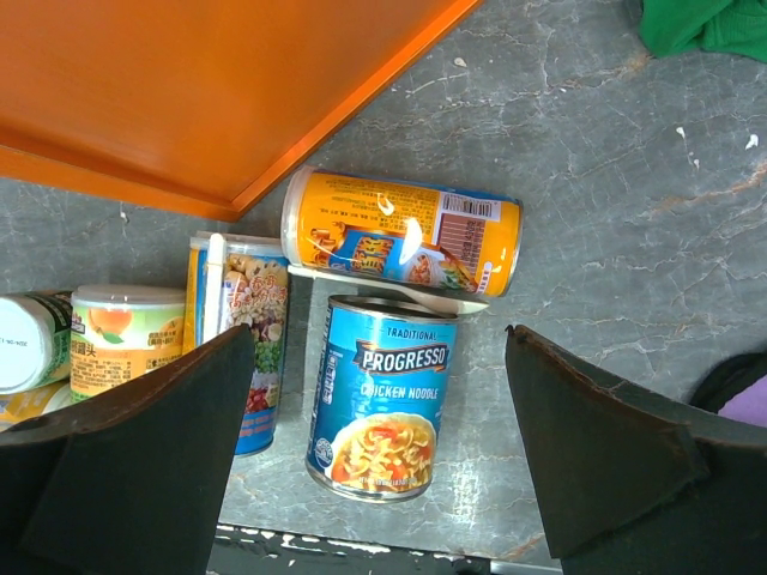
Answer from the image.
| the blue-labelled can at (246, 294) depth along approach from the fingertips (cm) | 10.1 |
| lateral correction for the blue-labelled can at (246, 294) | left |
